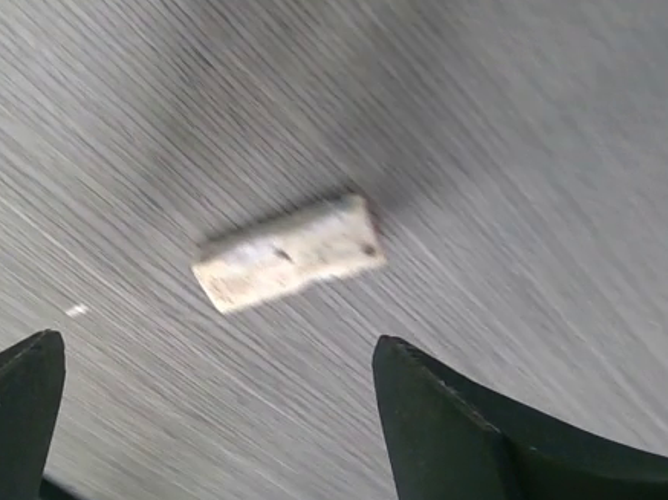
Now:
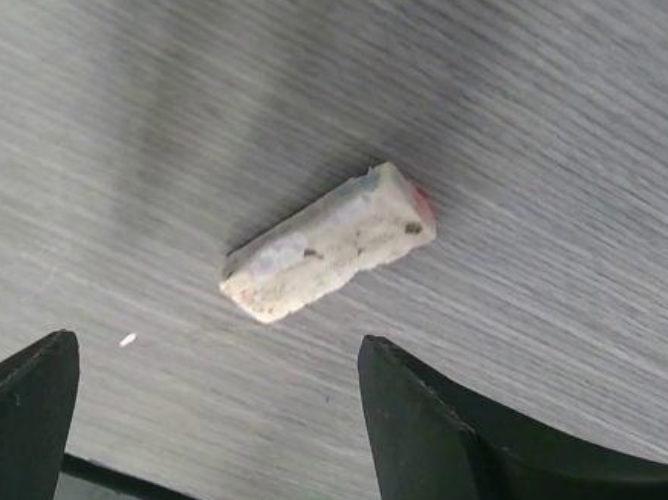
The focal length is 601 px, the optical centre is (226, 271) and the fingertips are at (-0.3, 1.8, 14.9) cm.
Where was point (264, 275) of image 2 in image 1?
[237, 267]
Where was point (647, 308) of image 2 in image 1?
[510, 359]
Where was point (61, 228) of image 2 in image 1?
[58, 187]
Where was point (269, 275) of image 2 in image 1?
[241, 268]
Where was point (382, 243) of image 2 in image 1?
[342, 259]
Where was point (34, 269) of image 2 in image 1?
[13, 222]
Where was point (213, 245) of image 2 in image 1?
[190, 233]
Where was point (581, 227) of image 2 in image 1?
[483, 282]
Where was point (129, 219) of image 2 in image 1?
[126, 194]
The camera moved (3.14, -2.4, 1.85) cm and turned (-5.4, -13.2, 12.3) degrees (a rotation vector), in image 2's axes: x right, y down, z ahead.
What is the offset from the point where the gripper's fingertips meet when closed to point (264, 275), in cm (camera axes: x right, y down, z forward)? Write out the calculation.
In image 1: (237, 267)
Lens distortion: small
Corrected for the turn = (237, 267) rotated by (5.4, 13.2, -12.3) degrees = (371, 192)
Disparity in x = 371 - 264 = 107 px
Pixels from centre = 371 - 226 = 145 px
Depth = (focal length * move right - pixels from centre * move ahead) / disparity = (601 * 3.14 - 145 * 1.85) / 107 = (1887.14 - 268.25) / 107 = 1618.89 / 107 = 15.1 cm
Right of the camera = (x - centre x) * depth / focal length = (264 - 226) * 15.1 / 601 = 1.0 cm
Down from the camera = (y - centre y) * depth / focal length = (275 - 271) * 15.1 / 601 = 0.1 cm
From the fingertips = (right, down, depth) - fingertips = (1.0, 0.1, 15.1) - (-0.3, 1.8, 14.9) = (1.3, -1.7, 0.2) cm
Between the fingers? maybe
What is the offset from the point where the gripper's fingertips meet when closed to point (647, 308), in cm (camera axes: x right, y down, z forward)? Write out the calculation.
In image 1: (510, 359)
Lens distortion: small
Corrected for the turn = (510, 359) rotated by (5.4, 13.2, -12.3) degrees = (710, 223)
Disparity in y = 223 - 308 = -85 px
Pixels from centre = 223 - 271 = -48 px
Depth = (focal length * move down - pixels from centre * move ahead) / disparity = (601 * (-2.4) - (-48) * 1.85) / (-85) = (-1442.4 - (-88.8)) / (-85) = -1353.6 / (-85) = 15.9 cm
Right of the camera: about 11.3 cm
Down from the camera: about 1.0 cm
From the fingertips = (right, down, depth) - fingertips = (11.3, 1.0, 15.9) - (-0.3, 1.8, 14.9) = (11.6, -0.8, 1.0) cm
Between the fingers? no
